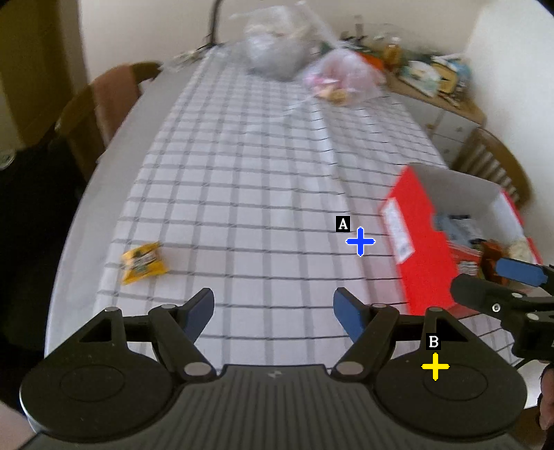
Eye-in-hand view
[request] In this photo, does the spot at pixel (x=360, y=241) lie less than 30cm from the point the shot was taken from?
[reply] no
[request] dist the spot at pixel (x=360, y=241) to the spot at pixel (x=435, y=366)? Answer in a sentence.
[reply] It comes to 32.4cm.
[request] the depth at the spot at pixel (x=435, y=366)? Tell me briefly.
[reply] Around 5.4cm.
